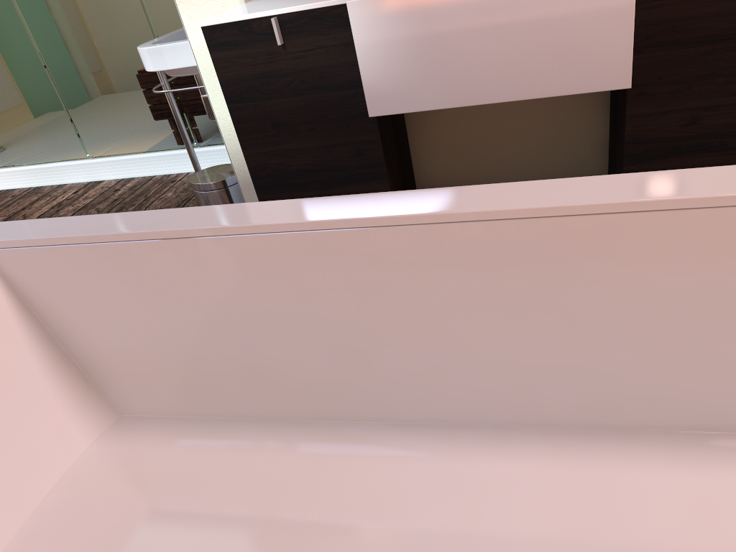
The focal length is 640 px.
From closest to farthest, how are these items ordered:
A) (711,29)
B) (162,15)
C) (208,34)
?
(711,29) < (208,34) < (162,15)

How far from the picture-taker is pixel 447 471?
38.0 inches

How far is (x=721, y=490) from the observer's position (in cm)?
86

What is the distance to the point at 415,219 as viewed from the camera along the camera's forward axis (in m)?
0.87

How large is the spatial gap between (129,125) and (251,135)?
6.51 feet

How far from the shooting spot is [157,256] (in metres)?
1.01

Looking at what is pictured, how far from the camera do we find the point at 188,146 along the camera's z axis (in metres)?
2.60

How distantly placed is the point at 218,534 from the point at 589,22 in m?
1.28

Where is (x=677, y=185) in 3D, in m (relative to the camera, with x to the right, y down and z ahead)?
(0.39, -0.15, 0.81)

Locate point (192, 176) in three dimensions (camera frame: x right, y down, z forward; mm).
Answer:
(-685, -489, 2493)

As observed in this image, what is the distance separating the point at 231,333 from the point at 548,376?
1.70 ft

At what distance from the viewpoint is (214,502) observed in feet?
3.26

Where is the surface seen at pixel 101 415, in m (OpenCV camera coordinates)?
(-0.50, 0.21, 1.20)

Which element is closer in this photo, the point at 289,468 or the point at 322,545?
the point at 322,545

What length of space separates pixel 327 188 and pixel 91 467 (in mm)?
1038

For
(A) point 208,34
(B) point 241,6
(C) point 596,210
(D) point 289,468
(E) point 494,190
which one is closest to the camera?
(C) point 596,210

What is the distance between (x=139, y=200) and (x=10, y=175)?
1.13m

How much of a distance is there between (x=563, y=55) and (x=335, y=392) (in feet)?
3.10

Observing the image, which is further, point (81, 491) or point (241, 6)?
point (241, 6)

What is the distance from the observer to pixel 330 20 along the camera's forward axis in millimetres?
1586

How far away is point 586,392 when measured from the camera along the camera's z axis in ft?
3.18

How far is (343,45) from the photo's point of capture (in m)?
1.61
